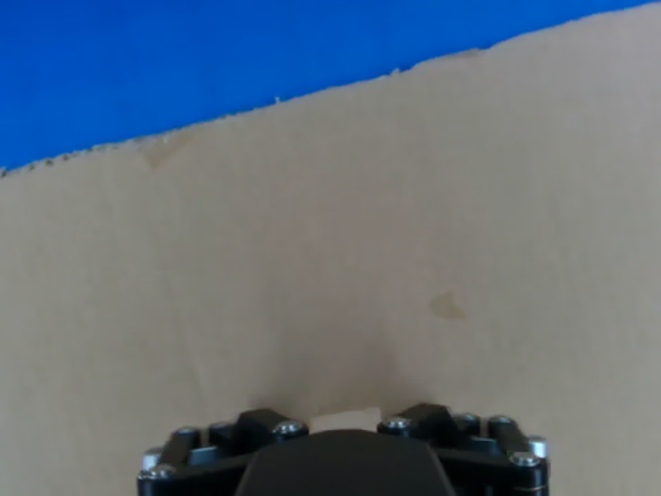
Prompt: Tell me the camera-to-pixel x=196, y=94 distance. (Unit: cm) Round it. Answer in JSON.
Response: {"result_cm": 28}

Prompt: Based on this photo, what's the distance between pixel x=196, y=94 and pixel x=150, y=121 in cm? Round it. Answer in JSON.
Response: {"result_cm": 2}

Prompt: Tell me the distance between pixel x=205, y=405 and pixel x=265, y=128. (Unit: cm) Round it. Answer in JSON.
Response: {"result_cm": 12}

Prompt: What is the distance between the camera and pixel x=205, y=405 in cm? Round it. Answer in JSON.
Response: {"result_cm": 27}

